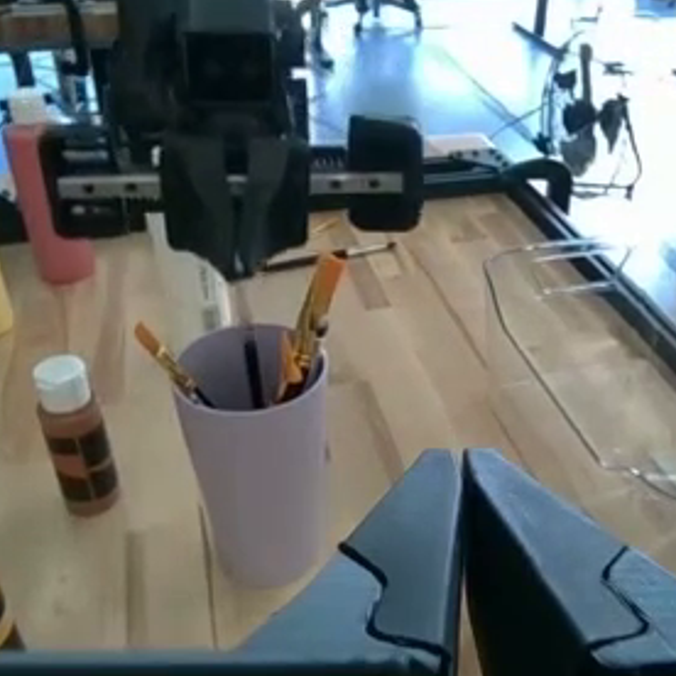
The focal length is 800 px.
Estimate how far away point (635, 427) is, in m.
0.556
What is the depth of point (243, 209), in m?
0.360
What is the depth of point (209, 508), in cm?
41.6
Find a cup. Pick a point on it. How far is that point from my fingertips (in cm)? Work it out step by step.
Where the fingertips would meet: at (475, 493), depth ≈ 10.9 cm
Cup: at (253, 446), depth ≈ 37.7 cm
Forward = object depth - fingertip depth = 37.7 - 10.9 = 26.8 cm
Right of the fingertips ≈ -7.9 cm
Down from the fingertips ≈ 2.4 cm
Straight-line distance = √(forward² + right² + down²) = √(26.8² + (-7.9)² + 2.4²) = 28.0 cm
